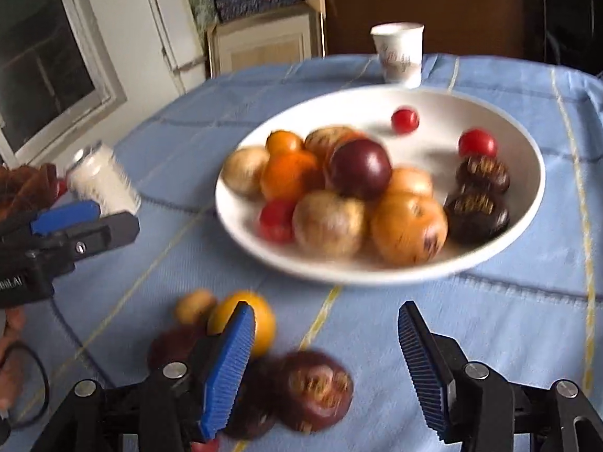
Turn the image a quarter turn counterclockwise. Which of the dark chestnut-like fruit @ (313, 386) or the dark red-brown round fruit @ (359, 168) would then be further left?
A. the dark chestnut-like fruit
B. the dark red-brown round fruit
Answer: B
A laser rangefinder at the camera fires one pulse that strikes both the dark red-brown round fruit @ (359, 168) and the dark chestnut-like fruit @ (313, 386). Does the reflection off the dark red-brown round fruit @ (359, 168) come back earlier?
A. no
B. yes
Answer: A
